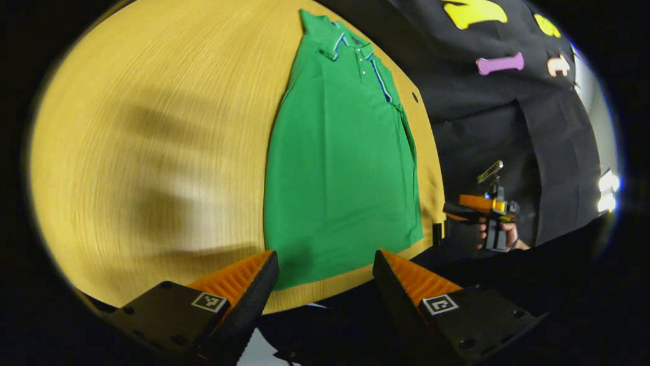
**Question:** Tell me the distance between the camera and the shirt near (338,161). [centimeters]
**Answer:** 22.9 cm.

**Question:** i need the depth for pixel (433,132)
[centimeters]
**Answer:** 94.5 cm.

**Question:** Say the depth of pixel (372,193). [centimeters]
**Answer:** 26.7 cm.

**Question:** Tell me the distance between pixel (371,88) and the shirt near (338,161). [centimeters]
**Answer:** 23.6 cm.

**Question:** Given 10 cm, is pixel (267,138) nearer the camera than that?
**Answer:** No.

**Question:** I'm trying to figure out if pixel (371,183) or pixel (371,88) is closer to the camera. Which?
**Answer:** Pixel (371,183).

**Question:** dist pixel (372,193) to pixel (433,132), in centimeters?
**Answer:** 92.4 cm.

